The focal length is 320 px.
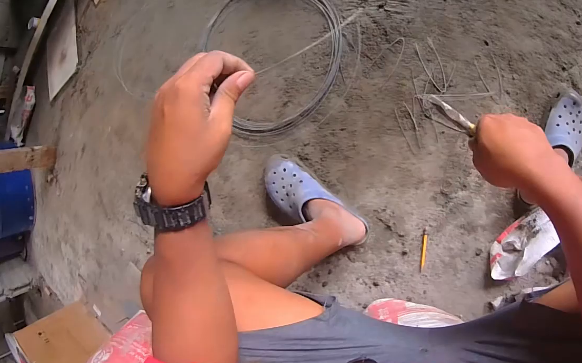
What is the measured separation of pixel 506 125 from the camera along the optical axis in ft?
0.927

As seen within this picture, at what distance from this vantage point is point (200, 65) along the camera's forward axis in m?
0.257

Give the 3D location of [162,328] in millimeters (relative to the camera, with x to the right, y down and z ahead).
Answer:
(-138, 151, 293)

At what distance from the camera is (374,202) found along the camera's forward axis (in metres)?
0.750

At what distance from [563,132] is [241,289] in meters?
0.696

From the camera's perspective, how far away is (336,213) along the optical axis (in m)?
0.703

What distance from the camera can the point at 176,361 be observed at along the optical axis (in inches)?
11.44

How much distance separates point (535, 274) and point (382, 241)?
421mm

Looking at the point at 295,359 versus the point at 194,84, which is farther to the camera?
the point at 295,359

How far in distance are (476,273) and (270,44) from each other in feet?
2.585

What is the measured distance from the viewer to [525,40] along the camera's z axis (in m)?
0.550

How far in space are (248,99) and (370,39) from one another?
1.141 ft

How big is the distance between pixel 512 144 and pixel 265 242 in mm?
378

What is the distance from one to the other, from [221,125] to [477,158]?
0.269 m

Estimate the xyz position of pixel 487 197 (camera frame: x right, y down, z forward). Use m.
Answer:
(0.457, 0.040, 0.655)

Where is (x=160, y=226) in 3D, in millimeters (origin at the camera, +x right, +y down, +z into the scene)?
(-120, 41, 279)

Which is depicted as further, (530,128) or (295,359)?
(295,359)

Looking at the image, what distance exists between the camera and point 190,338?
0.289 metres

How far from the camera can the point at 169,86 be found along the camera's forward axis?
25.6cm

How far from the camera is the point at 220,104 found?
0.281 metres
